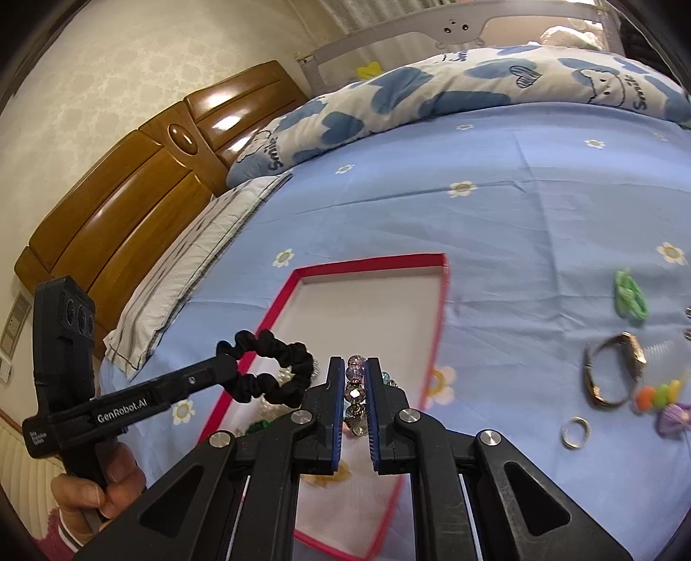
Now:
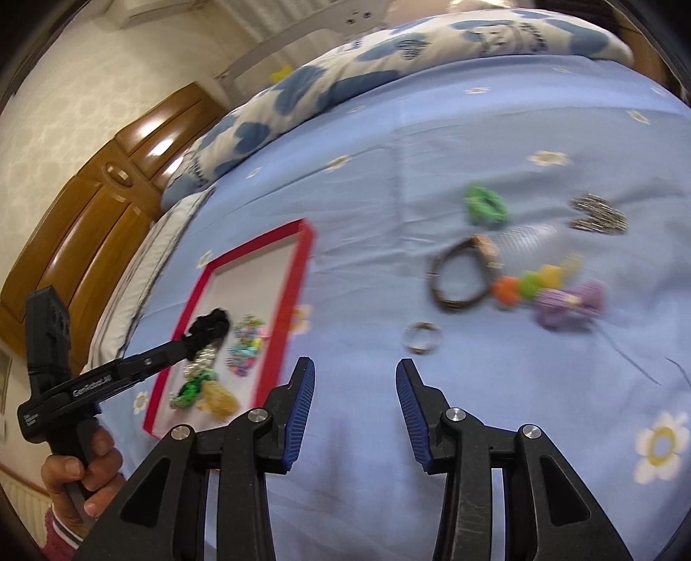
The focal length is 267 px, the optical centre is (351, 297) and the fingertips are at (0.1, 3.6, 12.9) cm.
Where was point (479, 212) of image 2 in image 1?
[631, 308]
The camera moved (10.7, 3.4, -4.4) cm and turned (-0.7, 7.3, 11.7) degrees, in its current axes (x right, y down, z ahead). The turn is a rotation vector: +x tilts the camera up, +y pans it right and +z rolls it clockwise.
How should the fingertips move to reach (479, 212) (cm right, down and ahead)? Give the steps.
Same point in image 1: (631, 308)
Lens distortion: too large to triangulate
Depth by eye ≈ 21.0 cm
Right of the camera ≈ 11.4 cm
Down from the camera ≈ -7.5 cm
Offset = (right, down, depth) − fingertips = (11.4, -7.5, 21.0) − (0.1, 3.6, 12.9) = (11.3, -11.1, 8.1) cm
Is that point where the fingertips would close? no
